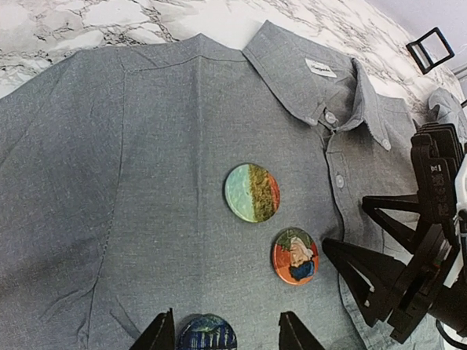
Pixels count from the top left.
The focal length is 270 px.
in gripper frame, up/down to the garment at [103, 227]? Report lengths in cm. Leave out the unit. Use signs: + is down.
-0.1
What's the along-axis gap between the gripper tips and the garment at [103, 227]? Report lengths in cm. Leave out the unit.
6.5
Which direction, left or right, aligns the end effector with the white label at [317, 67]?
right
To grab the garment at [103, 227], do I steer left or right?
left
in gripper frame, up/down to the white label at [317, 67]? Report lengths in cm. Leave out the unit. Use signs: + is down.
-9.8
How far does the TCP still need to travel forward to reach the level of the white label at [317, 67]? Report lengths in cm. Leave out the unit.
22.5
